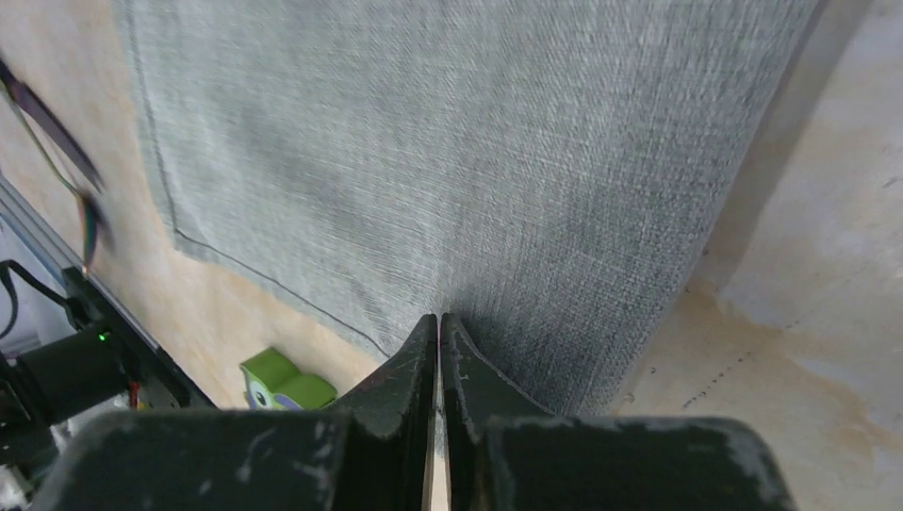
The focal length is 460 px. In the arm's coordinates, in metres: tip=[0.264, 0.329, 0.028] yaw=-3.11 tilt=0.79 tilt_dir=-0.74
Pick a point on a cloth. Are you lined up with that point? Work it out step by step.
Cloth: pixel (462, 157)
Spot straight below the gripper: (444, 318)
Offset right in the image ≈ 0.007 m
Offset up in the image ≈ 0.053 m
Image right, in the arm's axes = (cos(yaw), sin(yaw)) = (cos(-3.11), sin(-3.11)) = (-1.000, -0.032)
Image up, in the arm's axes = (-sin(yaw), cos(yaw)) = (0.032, -1.000)
Move = offset right × image right + offset up × image up = 0.007 × (-1.000, -0.032) + 0.053 × (0.032, -1.000) = (-0.005, -0.053) m
Goal = tip + move = (0.264, 0.329) + (-0.005, -0.053) = (0.259, 0.276) m
Distance to move = √((-0.005)² + (-0.053)²) = 0.053 m
Lined up (within 0.02 m)? 0.053 ≥ 0.02, so no
